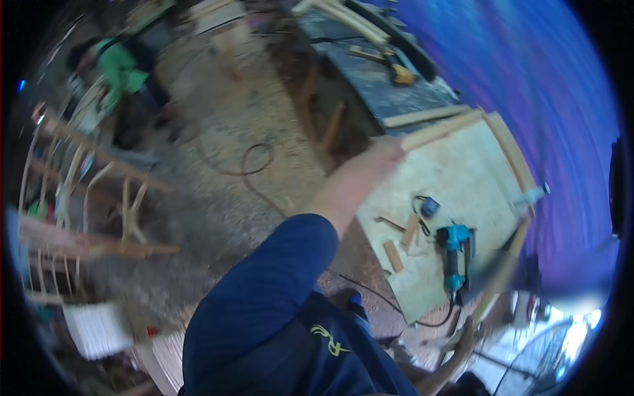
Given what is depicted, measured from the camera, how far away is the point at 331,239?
0.883ft

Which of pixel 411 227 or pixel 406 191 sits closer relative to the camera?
pixel 411 227

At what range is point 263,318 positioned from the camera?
0.472 feet

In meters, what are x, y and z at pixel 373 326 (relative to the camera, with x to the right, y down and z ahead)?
(0.424, 0.975, 1.168)

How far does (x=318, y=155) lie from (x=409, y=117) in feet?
2.855

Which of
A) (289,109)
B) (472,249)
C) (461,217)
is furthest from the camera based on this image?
(289,109)

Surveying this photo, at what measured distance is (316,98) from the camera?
1451mm

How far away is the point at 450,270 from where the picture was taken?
0.460 m

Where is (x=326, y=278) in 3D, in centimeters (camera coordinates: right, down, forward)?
(8.6, 58.8, 126.9)

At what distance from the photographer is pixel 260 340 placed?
0.129 metres

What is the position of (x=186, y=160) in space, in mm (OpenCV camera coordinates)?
(-1078, -249, 1467)

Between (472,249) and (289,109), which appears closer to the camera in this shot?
(472,249)

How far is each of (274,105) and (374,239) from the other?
1.468m

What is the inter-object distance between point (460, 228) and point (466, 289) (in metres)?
0.213

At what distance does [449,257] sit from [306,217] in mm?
480

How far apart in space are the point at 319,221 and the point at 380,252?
0.332 m

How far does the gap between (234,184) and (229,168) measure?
14.0 cm

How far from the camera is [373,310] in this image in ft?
3.900

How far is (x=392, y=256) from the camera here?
512 millimetres

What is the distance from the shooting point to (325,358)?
16.2cm

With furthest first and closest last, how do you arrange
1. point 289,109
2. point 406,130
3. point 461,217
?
point 289,109
point 406,130
point 461,217

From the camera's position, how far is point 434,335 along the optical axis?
1.039 m
